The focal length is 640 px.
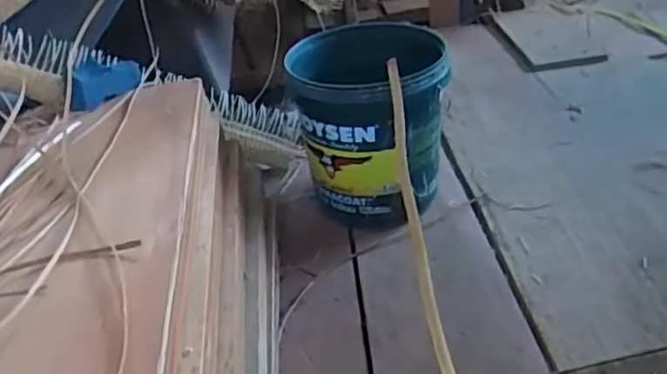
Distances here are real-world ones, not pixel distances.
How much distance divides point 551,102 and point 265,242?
923 mm

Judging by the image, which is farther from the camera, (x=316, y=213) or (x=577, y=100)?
(x=577, y=100)

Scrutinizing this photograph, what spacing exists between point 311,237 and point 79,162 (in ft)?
1.59

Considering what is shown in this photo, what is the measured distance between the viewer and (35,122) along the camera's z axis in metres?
1.07

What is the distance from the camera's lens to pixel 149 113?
106.2 cm

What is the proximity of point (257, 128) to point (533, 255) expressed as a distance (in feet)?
2.12

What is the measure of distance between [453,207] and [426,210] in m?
0.07

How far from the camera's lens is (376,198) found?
1.25 meters

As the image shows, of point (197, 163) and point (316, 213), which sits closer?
point (197, 163)

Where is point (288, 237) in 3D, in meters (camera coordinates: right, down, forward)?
(-0.090, 0.102, 1.285)

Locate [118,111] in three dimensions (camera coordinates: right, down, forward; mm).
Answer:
(-371, -130, 1103)

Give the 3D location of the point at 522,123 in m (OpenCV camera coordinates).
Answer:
(0.479, -0.160, 1.623)

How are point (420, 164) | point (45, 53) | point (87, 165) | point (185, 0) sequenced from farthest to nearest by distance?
point (185, 0), point (420, 164), point (45, 53), point (87, 165)

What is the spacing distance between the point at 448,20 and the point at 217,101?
1206 millimetres

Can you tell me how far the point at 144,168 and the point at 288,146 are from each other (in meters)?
0.58

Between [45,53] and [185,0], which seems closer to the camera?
[45,53]

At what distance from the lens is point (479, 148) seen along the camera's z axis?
5.070 ft

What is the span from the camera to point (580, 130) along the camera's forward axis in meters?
1.61

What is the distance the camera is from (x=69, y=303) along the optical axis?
0.73 meters

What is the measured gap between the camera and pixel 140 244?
76.5cm

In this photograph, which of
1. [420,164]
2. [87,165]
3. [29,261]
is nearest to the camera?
[29,261]

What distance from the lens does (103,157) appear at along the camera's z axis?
0.96 meters

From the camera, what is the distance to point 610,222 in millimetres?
1230
